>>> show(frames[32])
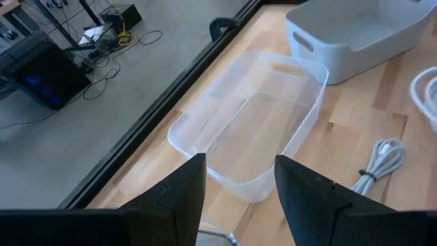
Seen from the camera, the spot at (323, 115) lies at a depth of 0.333 metres.
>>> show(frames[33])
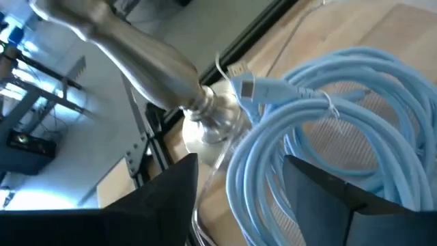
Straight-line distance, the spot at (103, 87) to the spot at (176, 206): 3.303 metres.
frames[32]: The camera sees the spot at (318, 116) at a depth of 0.333 metres.
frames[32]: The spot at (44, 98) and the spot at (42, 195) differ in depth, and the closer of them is the spot at (42, 195).
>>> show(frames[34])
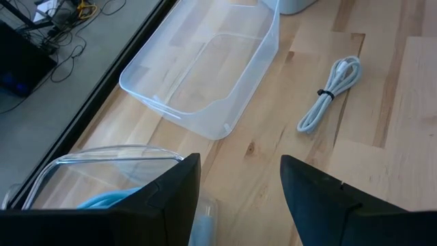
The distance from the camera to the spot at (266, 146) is 0.258 metres.
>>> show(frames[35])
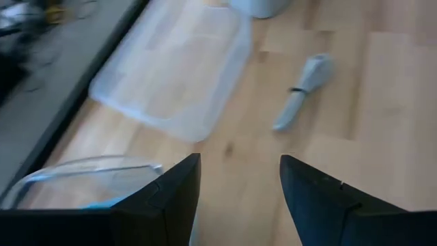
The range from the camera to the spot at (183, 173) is 0.083 metres.
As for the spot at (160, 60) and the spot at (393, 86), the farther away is the spot at (160, 60).
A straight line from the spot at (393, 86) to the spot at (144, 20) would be 0.432 metres long.
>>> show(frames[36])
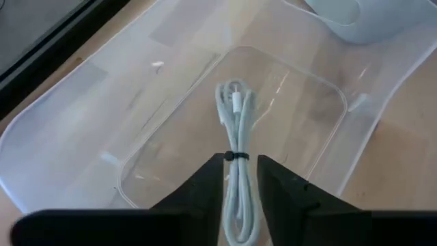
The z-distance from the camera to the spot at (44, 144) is 0.184 metres.
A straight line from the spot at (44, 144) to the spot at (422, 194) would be 0.291 metres long.
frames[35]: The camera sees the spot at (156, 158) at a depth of 0.289 metres.
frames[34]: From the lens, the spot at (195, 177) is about 0.093 metres away.
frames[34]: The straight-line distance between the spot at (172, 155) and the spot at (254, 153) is 0.108 metres.
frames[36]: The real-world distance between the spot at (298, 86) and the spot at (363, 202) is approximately 0.102 metres.
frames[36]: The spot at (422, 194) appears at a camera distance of 0.151 metres.
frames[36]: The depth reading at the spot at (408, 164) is 0.160 metres.
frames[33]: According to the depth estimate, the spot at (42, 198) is 2.633 metres from the camera.
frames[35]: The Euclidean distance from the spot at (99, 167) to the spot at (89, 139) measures 0.059 metres.
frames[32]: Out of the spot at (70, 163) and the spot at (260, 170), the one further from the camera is the spot at (70, 163).
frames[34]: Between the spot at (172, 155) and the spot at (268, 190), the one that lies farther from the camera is the spot at (172, 155).
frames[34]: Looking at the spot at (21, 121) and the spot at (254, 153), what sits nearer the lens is the spot at (254, 153).
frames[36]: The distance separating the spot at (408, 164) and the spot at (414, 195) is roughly 0.022 metres.
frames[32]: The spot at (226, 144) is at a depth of 0.352 metres.
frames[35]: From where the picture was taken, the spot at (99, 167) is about 0.309 metres away.
